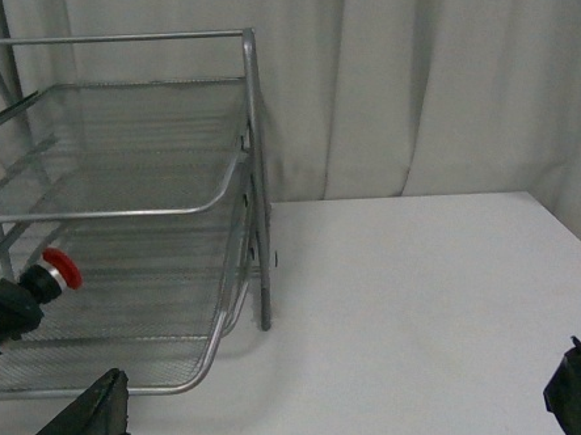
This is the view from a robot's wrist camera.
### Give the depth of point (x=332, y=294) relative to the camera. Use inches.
approximately 22.0 inches

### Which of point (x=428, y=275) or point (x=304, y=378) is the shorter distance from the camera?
point (x=304, y=378)

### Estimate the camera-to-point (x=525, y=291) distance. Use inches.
approximately 22.2 inches

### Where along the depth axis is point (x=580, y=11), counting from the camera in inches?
approximately 25.1 inches

